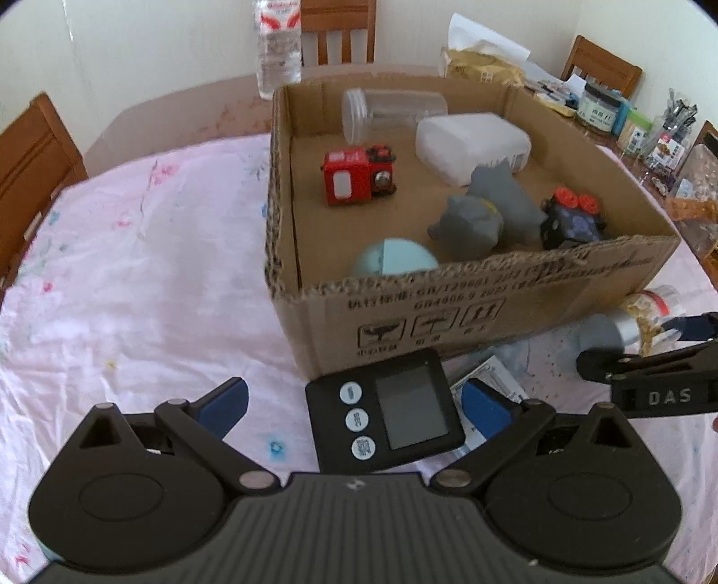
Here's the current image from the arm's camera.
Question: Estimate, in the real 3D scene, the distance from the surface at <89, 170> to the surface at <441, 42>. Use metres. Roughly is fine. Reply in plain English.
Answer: A straight line from the surface at <89, 170> to the surface at <441, 42> would be 1.26 meters long.

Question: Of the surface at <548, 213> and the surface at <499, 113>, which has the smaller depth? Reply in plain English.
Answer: Of the surface at <548, 213> and the surface at <499, 113>, the lower depth value goes to the surface at <548, 213>.

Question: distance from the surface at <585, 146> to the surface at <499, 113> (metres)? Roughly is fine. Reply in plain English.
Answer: distance from the surface at <585, 146> to the surface at <499, 113> is roughly 0.13 meters

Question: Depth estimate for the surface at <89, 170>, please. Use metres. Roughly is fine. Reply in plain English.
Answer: The depth of the surface at <89, 170> is 0.32 meters.

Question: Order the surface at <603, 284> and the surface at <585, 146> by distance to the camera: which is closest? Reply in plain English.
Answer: Of the surface at <603, 284> and the surface at <585, 146>, the one in front from the camera's view is the surface at <603, 284>.

